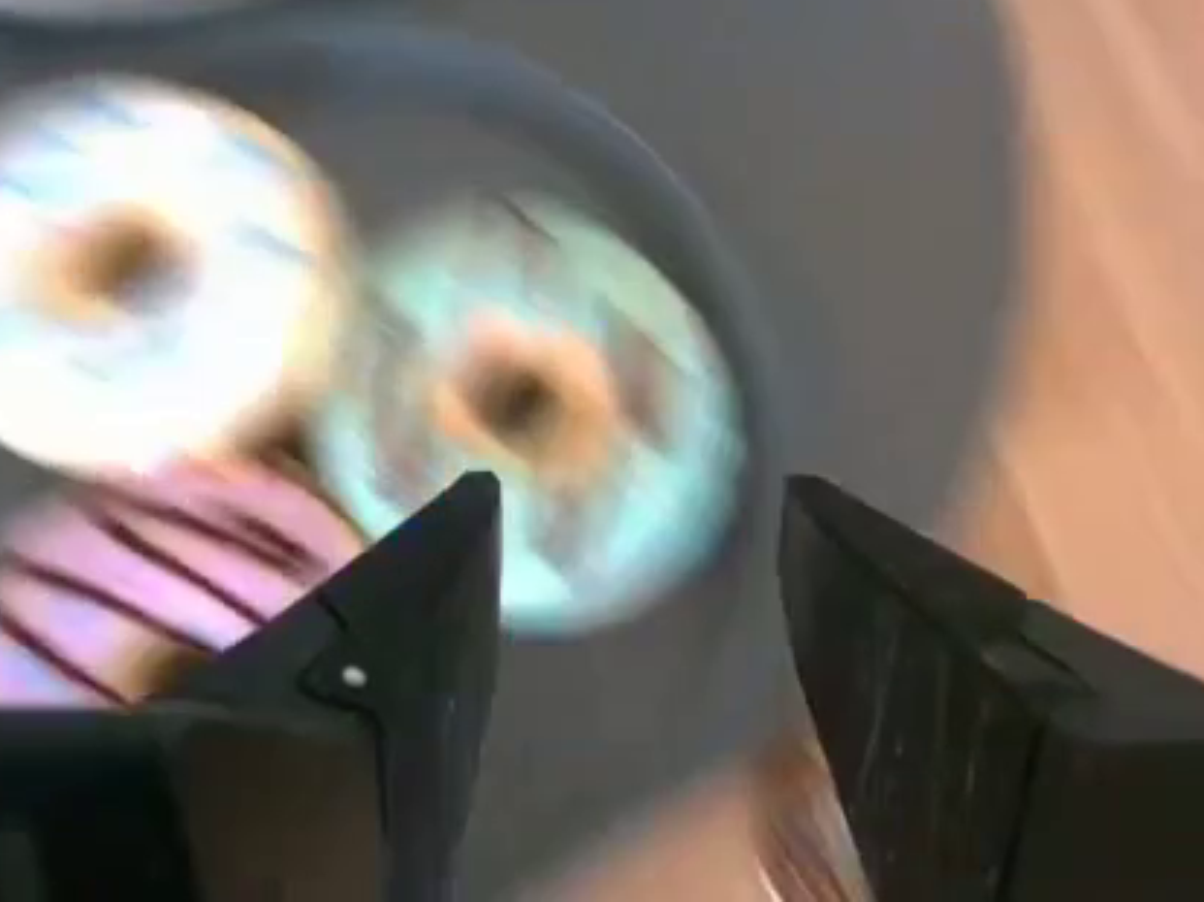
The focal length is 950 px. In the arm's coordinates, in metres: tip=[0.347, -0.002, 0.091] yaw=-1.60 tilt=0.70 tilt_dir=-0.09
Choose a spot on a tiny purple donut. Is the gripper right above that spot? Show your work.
Tiny purple donut: at (149, 565)
Going straight down, the gripper lands at: (598, 607)
Error right in the image ≈ -0.079 m
Error up in the image ≈ 0.005 m
Image right, in the arm's axes = (cos(yaw), sin(yaw)) = (cos(-1.60), sin(-1.60)) = (-0.029, -1.000)
Image up, in the arm's axes = (-sin(yaw), cos(yaw)) = (1.000, -0.029)
Move = error right * image right + error up * image up = -0.079 * (-0.029, -1.000) + 0.005 * (1.000, -0.029) = (0.007, 0.079) m
New position = tip + move = (0.347, -0.002) + (0.007, 0.079) = (0.354, 0.077) m
Distance to move = sqrt(0.007^2 + 0.079^2) = 0.079 m
Lined up (within 0.02 m)? 0.079 >= 0.02, so no
